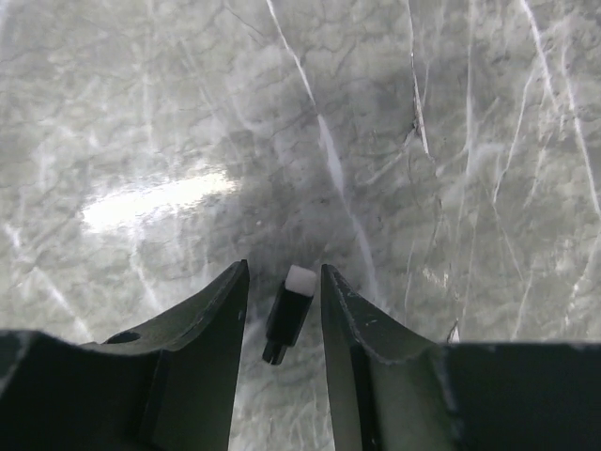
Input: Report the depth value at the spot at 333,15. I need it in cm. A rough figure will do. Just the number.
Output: 14
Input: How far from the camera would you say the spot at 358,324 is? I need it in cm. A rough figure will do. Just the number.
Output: 9
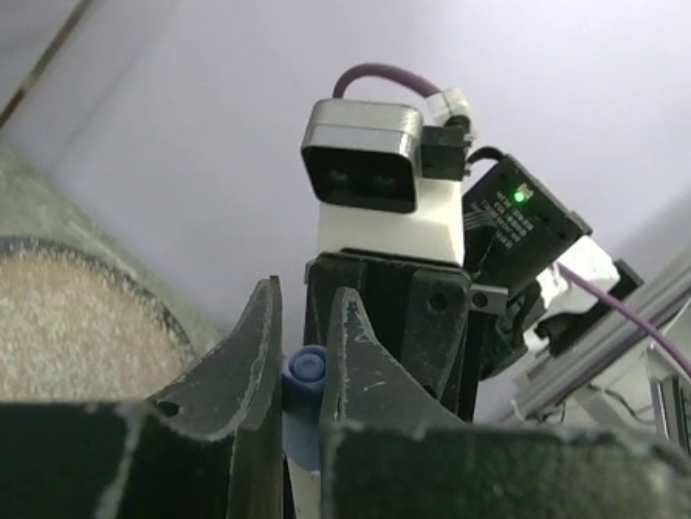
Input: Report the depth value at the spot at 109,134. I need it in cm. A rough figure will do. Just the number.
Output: 78
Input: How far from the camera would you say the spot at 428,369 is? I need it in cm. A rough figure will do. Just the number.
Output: 21
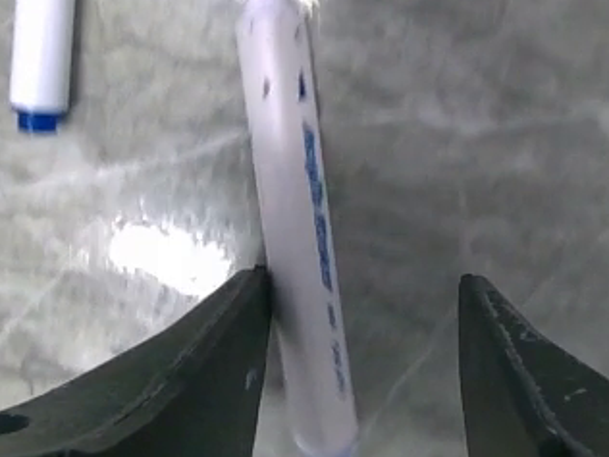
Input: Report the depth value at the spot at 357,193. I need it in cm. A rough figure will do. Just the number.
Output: 15
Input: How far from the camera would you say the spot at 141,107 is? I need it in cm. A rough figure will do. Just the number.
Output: 15
